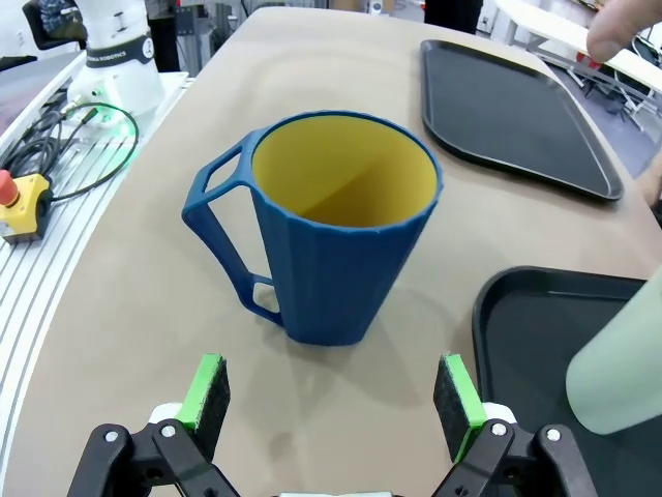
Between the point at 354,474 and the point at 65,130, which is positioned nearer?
the point at 354,474

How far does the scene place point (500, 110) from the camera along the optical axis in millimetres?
427

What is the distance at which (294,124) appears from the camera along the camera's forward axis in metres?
0.161

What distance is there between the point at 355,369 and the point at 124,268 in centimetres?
17.5

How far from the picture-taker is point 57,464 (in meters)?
0.152

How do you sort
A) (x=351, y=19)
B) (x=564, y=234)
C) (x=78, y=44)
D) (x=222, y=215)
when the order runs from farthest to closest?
(x=78, y=44) → (x=351, y=19) → (x=564, y=234) → (x=222, y=215)

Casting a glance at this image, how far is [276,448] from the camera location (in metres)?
0.180

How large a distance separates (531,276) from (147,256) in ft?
0.934

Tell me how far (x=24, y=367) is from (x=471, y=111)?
61.6cm

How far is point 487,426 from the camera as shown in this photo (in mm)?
88

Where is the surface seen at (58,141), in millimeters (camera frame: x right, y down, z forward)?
(-441, -188, 466)

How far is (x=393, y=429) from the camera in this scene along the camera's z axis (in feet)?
0.631

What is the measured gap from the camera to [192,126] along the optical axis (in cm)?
34.9

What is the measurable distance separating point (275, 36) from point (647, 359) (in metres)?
0.611

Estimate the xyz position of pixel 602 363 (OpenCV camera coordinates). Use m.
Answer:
(0.159, 0.062, 0.173)

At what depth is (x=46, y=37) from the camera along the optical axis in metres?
1.544

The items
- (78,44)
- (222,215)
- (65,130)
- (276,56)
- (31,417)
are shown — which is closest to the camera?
(31,417)

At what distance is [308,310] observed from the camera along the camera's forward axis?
176mm

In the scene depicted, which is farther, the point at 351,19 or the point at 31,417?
the point at 351,19

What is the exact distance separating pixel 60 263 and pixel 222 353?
348 mm

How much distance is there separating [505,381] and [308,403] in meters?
0.124

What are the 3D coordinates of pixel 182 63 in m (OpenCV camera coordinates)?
(-0.898, -1.166, 1.908)

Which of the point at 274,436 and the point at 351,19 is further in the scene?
the point at 351,19
